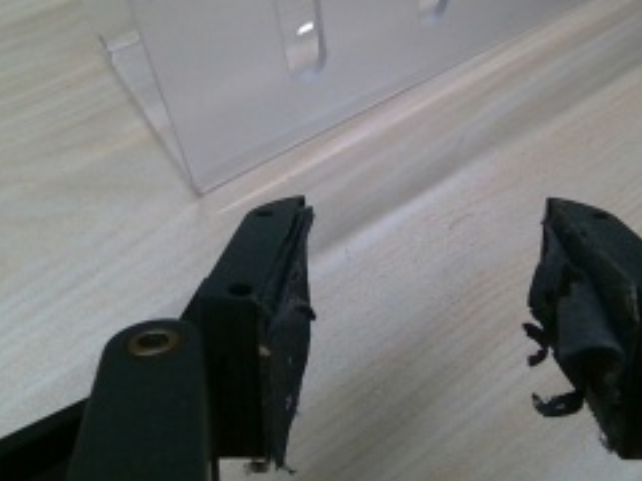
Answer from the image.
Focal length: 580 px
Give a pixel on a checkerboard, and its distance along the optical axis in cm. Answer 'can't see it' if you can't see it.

can't see it

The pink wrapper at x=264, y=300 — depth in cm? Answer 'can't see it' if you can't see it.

can't see it

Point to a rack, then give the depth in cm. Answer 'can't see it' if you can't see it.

x=266, y=57, 13.3 cm

